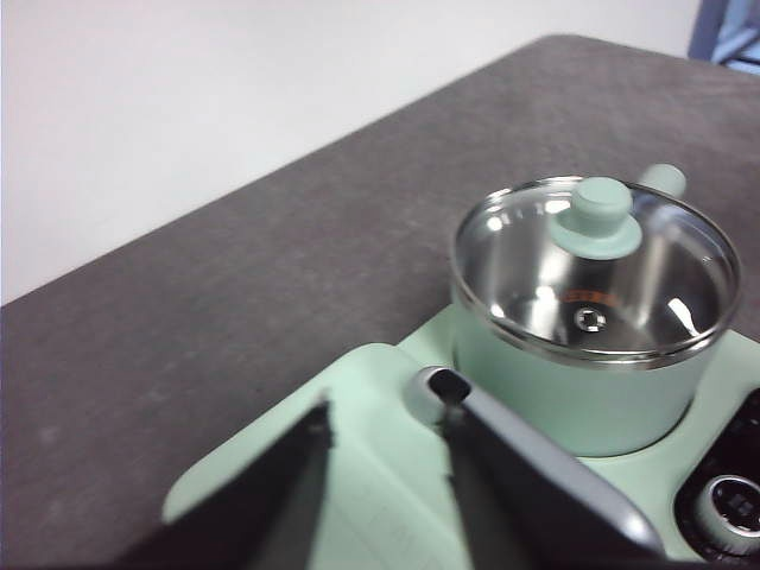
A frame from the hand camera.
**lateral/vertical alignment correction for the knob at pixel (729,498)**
Right by 17.0cm, down by 12.4cm

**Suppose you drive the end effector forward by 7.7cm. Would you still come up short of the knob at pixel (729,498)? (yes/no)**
Yes

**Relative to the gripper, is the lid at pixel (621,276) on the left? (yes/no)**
No

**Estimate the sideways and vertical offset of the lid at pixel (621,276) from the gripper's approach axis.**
Right by 13.3cm, down by 3.3cm

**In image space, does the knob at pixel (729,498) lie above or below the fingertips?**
Below

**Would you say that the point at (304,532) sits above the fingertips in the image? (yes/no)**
No

